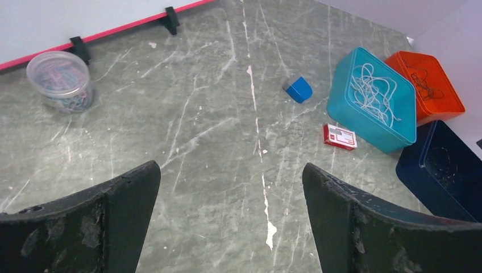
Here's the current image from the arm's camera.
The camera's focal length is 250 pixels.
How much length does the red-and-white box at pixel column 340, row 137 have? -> 7.1 cm
